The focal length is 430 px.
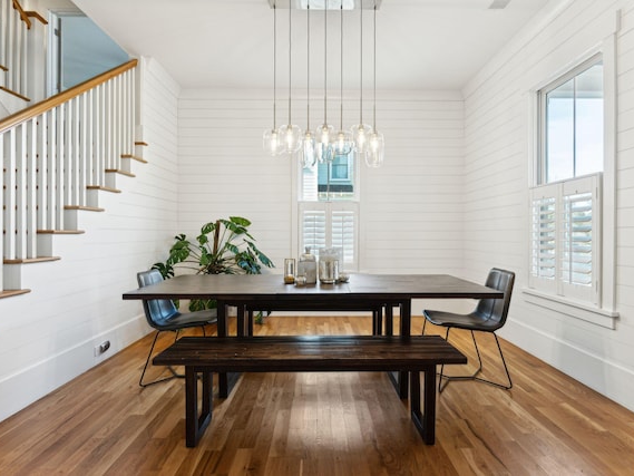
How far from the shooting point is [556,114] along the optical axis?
3700 mm

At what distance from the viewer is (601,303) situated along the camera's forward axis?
2943 mm

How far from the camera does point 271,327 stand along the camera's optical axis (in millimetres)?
5100

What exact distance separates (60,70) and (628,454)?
19.9ft

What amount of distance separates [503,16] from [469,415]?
332 cm

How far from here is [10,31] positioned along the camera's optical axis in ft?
13.3

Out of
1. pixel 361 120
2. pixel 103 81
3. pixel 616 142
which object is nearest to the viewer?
pixel 616 142

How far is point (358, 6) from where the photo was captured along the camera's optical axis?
11.6ft

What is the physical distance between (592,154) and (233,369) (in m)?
2.96

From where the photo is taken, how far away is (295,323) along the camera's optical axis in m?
5.30

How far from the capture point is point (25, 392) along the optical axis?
274 centimetres

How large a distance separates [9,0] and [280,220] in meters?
3.50

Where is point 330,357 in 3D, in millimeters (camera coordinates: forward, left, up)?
(2235, -71, -623)

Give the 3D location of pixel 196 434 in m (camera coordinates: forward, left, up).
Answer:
(2.24, 0.63, -1.02)

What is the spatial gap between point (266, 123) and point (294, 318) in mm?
2603

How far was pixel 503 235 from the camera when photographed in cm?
444

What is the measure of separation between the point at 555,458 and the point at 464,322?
1205 mm

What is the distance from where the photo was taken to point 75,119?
11.2ft

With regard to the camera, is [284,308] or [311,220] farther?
[311,220]

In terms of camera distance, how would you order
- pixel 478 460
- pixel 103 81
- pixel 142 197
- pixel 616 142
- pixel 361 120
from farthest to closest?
pixel 361 120, pixel 142 197, pixel 103 81, pixel 616 142, pixel 478 460

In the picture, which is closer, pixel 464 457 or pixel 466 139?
pixel 464 457

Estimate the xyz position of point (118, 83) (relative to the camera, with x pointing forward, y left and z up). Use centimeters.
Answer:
(410, 188, 147)

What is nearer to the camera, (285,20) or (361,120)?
(285,20)
